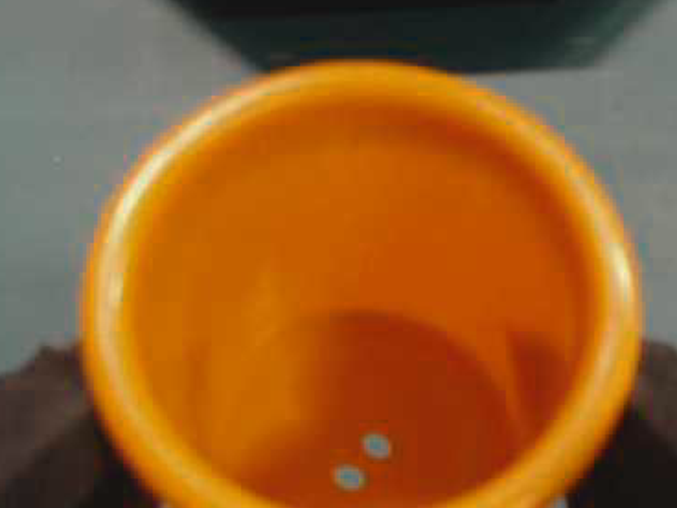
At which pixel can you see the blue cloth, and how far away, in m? no blue cloth in this image
What's the depth to the surface at (254, 475) in m? 0.155 m
Where in the image do you see the cup, and how far from the camera (in m)? (359, 339), 0.155 m
